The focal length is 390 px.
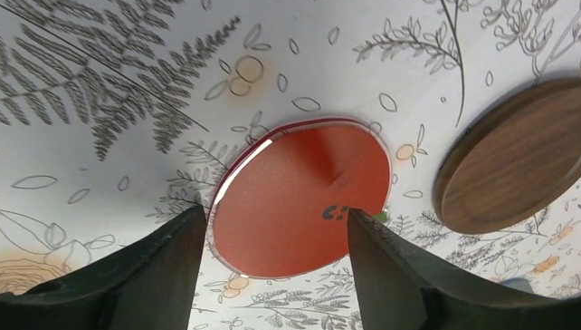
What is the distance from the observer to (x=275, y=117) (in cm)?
13.2

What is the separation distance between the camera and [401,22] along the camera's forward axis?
124 mm

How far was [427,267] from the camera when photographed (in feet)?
0.285

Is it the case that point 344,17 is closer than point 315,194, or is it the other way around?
point 344,17

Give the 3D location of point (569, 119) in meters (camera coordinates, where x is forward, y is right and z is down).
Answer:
(0.172, 0.122, -0.020)

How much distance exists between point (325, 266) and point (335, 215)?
0.149ft

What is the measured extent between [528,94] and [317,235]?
0.104m

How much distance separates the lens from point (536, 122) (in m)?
0.167

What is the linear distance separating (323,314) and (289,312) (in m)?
0.026

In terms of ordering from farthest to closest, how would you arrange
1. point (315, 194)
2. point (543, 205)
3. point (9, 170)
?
point (543, 205), point (315, 194), point (9, 170)

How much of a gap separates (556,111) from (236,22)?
13.9 centimetres

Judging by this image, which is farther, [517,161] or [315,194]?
[517,161]

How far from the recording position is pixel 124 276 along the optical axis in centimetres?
7.9

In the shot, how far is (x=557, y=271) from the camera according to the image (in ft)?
0.988

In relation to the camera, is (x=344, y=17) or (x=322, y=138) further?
(x=322, y=138)

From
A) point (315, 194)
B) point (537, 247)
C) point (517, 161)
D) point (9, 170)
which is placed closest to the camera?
point (9, 170)

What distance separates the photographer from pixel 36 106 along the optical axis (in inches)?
4.13

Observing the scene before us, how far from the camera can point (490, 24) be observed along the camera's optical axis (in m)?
0.135

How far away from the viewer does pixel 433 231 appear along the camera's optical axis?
0.685ft

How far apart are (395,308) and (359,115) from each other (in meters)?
0.075

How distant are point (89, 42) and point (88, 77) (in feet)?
0.033

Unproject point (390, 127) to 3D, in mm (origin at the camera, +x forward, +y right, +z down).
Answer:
(151, 38, -14)

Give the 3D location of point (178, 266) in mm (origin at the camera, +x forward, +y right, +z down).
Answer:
(108, -31, 28)
